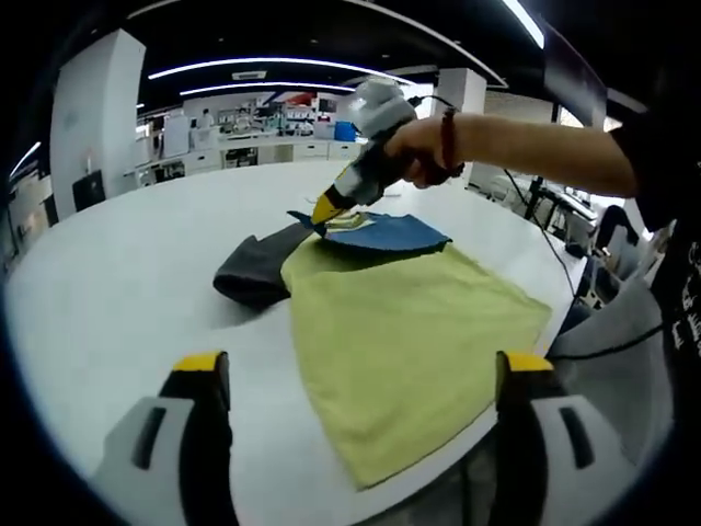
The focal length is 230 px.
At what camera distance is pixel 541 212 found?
154.3 cm

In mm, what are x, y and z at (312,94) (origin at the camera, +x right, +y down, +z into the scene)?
(-1440, -5000, 5714)

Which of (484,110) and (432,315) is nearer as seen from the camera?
(432,315)

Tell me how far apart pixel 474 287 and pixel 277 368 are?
0.995 feet

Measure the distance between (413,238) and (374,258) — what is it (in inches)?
4.52

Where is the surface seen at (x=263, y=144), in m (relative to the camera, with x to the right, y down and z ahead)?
(-1.031, -1.218, 2.112)

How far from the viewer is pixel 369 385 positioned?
19.2cm

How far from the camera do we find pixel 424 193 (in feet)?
2.574

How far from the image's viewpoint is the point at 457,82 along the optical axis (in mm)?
3268

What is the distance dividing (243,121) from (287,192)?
18.199 ft

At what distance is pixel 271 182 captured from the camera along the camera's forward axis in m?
0.722

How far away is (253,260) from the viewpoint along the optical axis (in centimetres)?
30.1

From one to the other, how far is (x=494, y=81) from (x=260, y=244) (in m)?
5.658

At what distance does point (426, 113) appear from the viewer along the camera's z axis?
15.736ft

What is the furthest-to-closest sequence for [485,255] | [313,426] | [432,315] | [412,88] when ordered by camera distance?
[412,88] > [485,255] > [432,315] > [313,426]

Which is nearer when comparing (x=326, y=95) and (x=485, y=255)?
(x=485, y=255)

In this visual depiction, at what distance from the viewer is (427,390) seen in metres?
0.189

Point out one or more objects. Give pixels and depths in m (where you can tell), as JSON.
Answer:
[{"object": "round white table", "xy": [121, 275]}, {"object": "yellow-green T-shirt", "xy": [405, 330], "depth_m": 0.254}]
